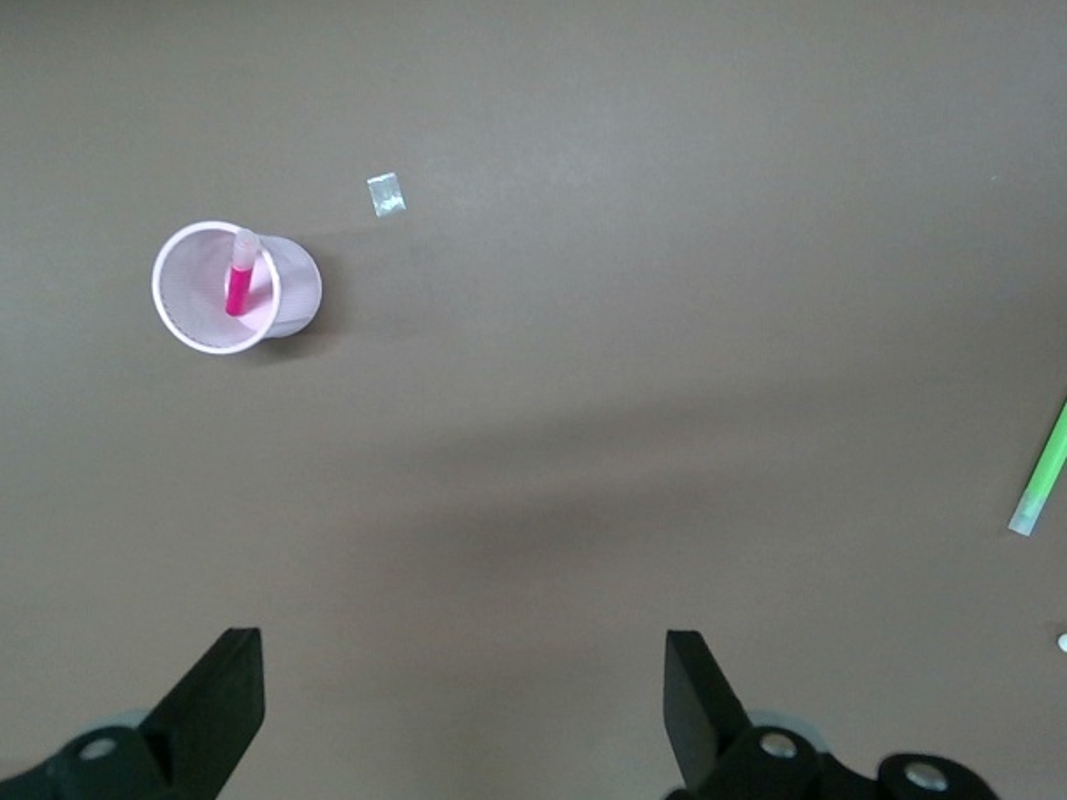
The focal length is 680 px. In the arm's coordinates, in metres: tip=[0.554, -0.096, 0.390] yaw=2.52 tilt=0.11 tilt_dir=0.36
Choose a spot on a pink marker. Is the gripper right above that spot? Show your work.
Pink marker: at (245, 254)
Where the gripper would land: (528, 372)
Offset right in the picture ~ -0.184 m
Offset up in the picture ~ 0.098 m
Picture right, in the arm's axes = (cos(yaw), sin(yaw)) = (cos(2.52), sin(2.52)) = (-0.813, 0.582)
Picture up, in the arm's axes = (-sin(yaw), cos(yaw)) = (-0.582, -0.813)
Move = offset right * picture right + offset up * picture up = -0.184 * (-0.813, 0.582) + 0.098 * (-0.582, -0.813) = (0.093, -0.187) m
Goal = tip + move = (0.554, -0.096) + (0.093, -0.187) = (0.647, -0.283) m
Distance to move = sqrt(0.093**2 + (-0.187)**2) = 0.209 m
Lined up (within 0.02 m)? 0.209 >= 0.02, so no
